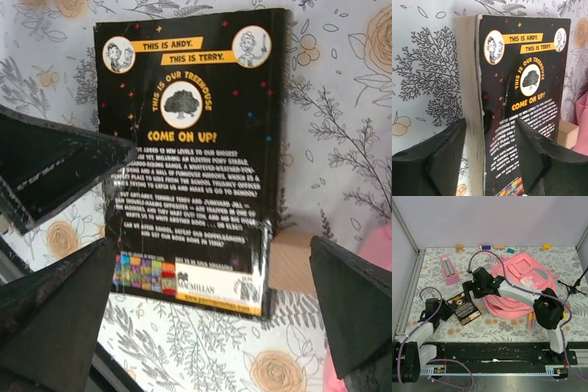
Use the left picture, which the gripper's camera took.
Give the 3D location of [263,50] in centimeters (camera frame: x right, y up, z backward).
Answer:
(4.0, 8.7, -20.9)

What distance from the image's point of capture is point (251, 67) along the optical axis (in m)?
0.213

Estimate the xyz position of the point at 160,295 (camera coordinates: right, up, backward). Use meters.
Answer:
(-0.027, -0.075, -0.267)

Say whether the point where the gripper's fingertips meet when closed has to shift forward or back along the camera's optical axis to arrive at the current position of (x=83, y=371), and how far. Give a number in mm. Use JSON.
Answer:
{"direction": "back", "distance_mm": 34}

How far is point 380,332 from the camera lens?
0.272ft

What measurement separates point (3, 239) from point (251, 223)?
0.889 ft

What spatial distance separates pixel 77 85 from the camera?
0.953 feet

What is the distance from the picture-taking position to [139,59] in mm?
239

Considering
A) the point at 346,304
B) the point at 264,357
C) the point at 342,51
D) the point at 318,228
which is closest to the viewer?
the point at 346,304

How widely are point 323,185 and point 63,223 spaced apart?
0.228m

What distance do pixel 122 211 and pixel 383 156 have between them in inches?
7.10

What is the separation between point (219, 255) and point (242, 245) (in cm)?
1.9

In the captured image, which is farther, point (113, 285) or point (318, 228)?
point (113, 285)

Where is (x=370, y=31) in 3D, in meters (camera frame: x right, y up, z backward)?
(0.099, 0.094, -0.195)

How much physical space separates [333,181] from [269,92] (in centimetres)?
6.8

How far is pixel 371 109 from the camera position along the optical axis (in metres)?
0.202

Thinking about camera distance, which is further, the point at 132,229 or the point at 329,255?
the point at 132,229

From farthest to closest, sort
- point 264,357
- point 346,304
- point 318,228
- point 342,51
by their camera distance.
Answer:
1. point 264,357
2. point 318,228
3. point 342,51
4. point 346,304

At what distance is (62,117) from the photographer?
0.304 meters

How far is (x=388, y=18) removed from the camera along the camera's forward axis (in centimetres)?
19.1

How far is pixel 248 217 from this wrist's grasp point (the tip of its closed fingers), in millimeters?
85

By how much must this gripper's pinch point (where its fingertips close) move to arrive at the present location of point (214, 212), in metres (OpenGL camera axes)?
(0.006, 0.009, -0.089)

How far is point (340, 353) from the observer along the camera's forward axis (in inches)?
4.35

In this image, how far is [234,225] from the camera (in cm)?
23.3

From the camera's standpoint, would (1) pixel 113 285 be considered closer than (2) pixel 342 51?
No

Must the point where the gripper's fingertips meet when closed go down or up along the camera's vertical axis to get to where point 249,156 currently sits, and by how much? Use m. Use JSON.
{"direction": "up", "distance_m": 0.045}

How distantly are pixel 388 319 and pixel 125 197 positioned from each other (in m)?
0.210
